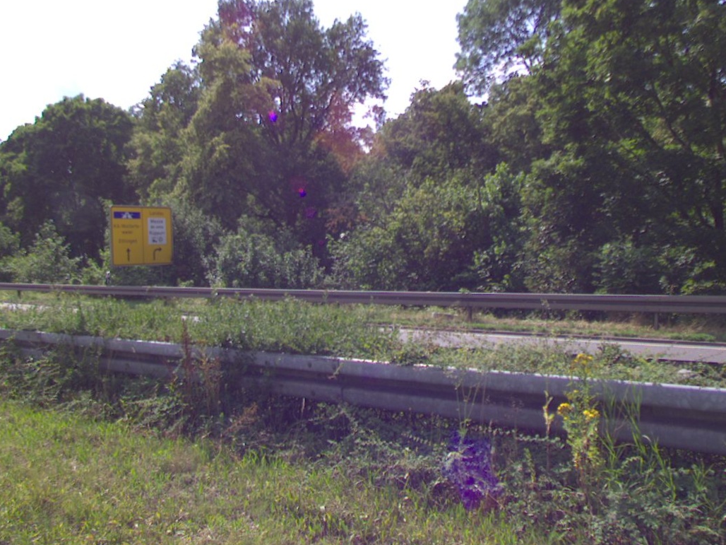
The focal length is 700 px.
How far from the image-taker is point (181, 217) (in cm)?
2884

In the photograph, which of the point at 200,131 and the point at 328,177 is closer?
the point at 200,131

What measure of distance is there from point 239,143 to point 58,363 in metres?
26.8

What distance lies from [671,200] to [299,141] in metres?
32.5

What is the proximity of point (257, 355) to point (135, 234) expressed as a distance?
77.0ft

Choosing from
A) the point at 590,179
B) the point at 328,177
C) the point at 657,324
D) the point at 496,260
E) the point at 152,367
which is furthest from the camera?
the point at 328,177

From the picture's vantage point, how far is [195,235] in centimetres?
3012

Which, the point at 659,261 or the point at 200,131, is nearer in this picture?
the point at 659,261

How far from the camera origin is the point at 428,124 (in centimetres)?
4508

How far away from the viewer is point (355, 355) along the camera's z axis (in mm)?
4437

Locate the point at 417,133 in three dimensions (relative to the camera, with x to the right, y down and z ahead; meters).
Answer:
(3.97, -10.06, 52.67)

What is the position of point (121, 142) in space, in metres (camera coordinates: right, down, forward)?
(-22.52, -11.75, 64.34)

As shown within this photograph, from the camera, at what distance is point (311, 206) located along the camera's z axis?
132 ft

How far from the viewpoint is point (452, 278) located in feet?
71.9

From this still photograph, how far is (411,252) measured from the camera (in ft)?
69.7

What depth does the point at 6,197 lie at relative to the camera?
6470 cm

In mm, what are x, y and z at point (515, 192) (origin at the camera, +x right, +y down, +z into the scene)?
(4666, -2388, 21852)

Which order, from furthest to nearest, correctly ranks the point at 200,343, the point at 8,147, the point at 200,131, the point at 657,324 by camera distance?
the point at 8,147
the point at 200,131
the point at 657,324
the point at 200,343

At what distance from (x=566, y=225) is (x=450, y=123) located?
1111 inches

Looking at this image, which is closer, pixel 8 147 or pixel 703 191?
pixel 703 191

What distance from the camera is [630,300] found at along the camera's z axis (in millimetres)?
14156

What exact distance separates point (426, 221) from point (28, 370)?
1719 cm

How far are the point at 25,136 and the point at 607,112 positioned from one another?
61529 mm
